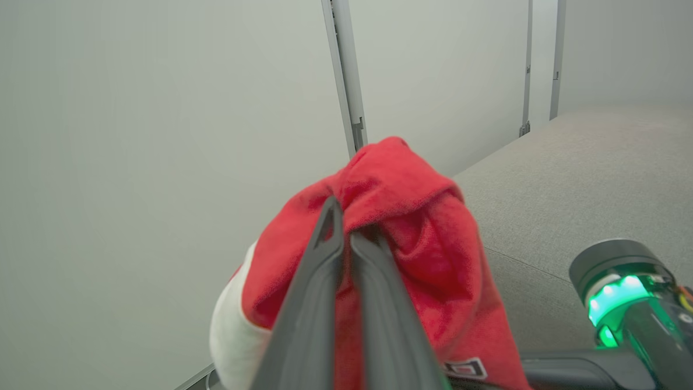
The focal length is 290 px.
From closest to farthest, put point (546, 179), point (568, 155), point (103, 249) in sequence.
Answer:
1. point (103, 249)
2. point (546, 179)
3. point (568, 155)

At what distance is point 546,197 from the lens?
496mm

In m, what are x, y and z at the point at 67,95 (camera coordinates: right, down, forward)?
(-0.420, -0.149, 0.416)

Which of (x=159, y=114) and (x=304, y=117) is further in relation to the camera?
(x=304, y=117)

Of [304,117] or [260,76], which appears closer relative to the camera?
[260,76]

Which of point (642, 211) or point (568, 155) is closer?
point (642, 211)

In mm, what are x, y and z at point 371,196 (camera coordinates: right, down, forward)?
(7, 0, 83)

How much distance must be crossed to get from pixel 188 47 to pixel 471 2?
91.9cm

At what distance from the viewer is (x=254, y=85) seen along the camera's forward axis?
0.58 m

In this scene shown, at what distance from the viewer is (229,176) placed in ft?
1.96

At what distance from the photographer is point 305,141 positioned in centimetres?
68.9

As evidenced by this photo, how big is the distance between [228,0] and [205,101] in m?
0.19

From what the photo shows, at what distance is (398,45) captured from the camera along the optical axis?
79.2 cm

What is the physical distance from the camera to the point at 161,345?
593mm

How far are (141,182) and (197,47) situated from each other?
10.27 inches

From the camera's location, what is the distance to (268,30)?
0.57 meters

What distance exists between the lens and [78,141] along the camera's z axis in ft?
1.44

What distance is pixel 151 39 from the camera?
46.2 centimetres

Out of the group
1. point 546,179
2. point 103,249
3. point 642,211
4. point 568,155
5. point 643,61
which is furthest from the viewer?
point 643,61

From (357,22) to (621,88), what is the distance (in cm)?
104.7

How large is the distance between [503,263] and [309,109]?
513mm

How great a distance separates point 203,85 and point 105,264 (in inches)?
14.27

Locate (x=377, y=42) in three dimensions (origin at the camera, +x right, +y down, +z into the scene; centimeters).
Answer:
(8.5, -40.9, 74.5)
